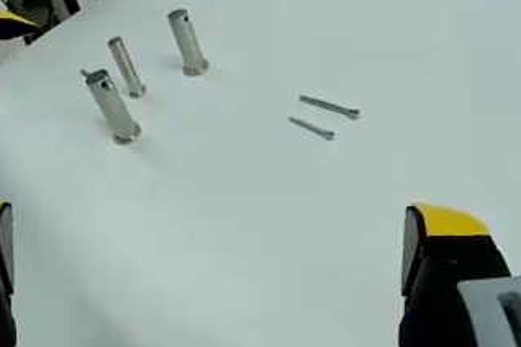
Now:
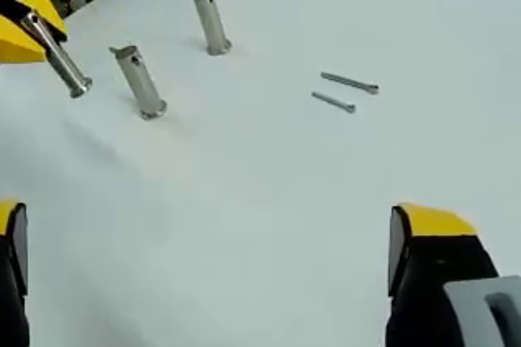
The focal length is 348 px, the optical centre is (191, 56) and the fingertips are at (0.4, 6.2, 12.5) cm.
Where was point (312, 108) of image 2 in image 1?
[290, 134]
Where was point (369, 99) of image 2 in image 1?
[349, 124]
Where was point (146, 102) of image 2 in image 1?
[119, 127]
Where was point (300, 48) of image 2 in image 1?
[279, 68]
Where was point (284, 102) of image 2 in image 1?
[261, 126]
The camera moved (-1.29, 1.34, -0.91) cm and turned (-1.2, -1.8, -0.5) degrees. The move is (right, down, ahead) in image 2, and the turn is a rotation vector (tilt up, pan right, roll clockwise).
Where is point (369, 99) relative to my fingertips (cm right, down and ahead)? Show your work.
Same point in image 1: (349, 124)
Lens distortion: too large to triangulate
Estimated depth ≈ 23.8 cm
Right of the camera ≈ 13.5 cm
Down from the camera ≈ 3.2 cm
Offset = (right, down, depth) - fingertips = (13.5, 3.2, 23.8) - (0.4, 6.2, 12.5) = (13.1, -3.0, 11.3) cm
Is that point where the fingertips would close? no
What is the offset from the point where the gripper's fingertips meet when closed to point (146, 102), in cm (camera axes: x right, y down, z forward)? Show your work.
Same point in image 1: (119, 127)
Lens distortion: too large to triangulate
Estimated depth ≈ 29.6 cm
Right of the camera = (x - centre x) · depth / focal length = (146 - 191) · 29.6 / 348 = -3.8 cm
Down from the camera = (y - centre y) · depth / focal length = (102 - 56) · 29.6 / 348 = 3.9 cm
Offset = (right, down, depth) - fingertips = (-3.8, 3.9, 29.6) - (0.4, 6.2, 12.5) = (-4.2, -2.3, 17.1) cm
Is that point where the fingertips would close? no
